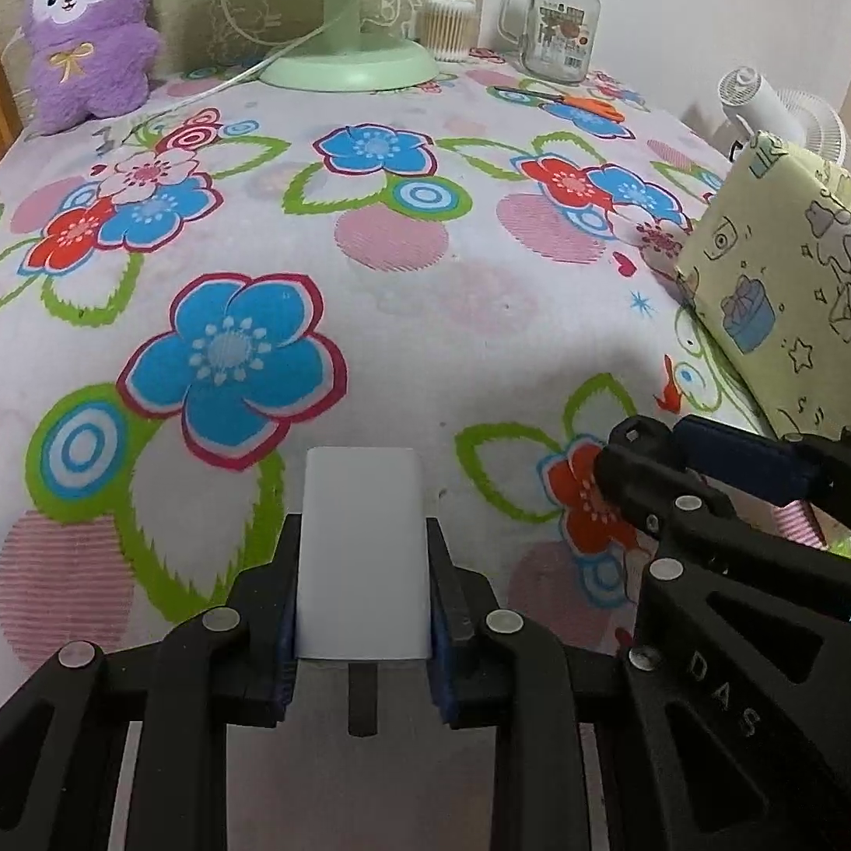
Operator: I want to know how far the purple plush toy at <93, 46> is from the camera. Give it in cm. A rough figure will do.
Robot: About 28 cm
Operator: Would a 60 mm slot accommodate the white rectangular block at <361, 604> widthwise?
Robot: Yep
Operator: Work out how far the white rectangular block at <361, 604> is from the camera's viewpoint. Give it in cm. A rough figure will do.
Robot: About 8 cm
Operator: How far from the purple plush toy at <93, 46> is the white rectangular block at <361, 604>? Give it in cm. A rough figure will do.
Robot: About 46 cm
